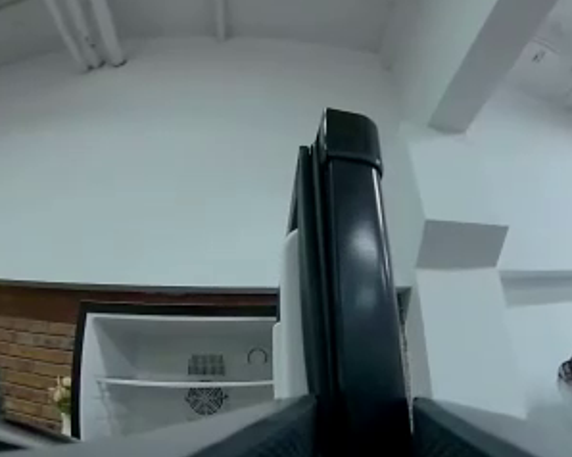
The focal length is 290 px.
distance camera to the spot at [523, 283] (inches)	51.6
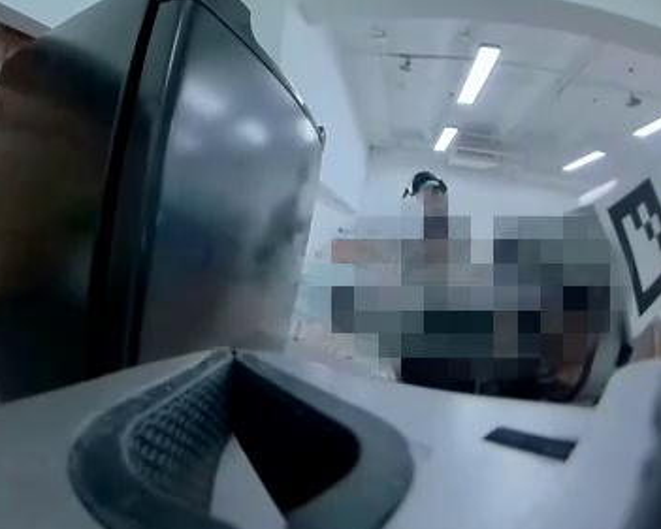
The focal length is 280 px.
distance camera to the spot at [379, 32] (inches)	97.5
